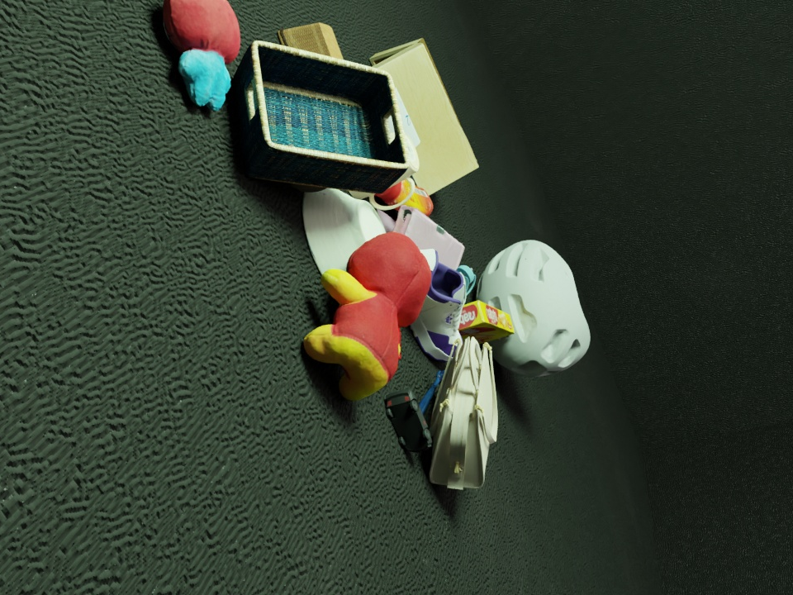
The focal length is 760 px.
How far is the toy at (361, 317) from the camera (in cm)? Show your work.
Edges: (407, 236), (342, 396)
True span ~ 21.0 cm
Span in the image = sqrt((407 - 342)**2 + (396 - 236)**2) = 173 px
Distance = focal length * true span / span in the image = 760 * 21.0 / 173 = 92.3 cm
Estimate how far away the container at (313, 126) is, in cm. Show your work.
Edges: (239, 147), (415, 147)
True span ~ 20.9 cm
Span in the image = 415 - 239 = 176 px
Distance = focal length * true span / span in the image = 760 * 20.9 / 176 = 90.2 cm
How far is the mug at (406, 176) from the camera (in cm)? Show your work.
Edges: (352, 196), (417, 136)
True span ~ 13.5 cm
Span in the image = sqrt((417 - 352)**2 + (196 - 136)**2) = 88 px
Distance = focal length * true span / span in the image = 760 * 13.5 / 88 = 116.6 cm
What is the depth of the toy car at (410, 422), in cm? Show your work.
Edges: (395, 393), (421, 452)
True span ~ 8.7 cm
Span in the image = sqrt((421 - 395)**2 + (452 - 393)**2) = 64 px
Distance = focal length * true span / span in the image = 760 * 8.7 / 64 = 103.3 cm
